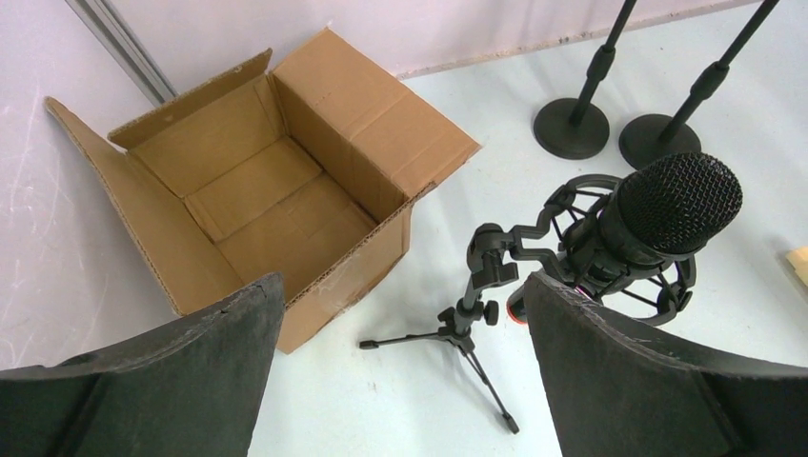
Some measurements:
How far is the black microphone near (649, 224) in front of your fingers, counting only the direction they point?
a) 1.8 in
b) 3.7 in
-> a
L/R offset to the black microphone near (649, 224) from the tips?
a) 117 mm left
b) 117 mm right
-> b
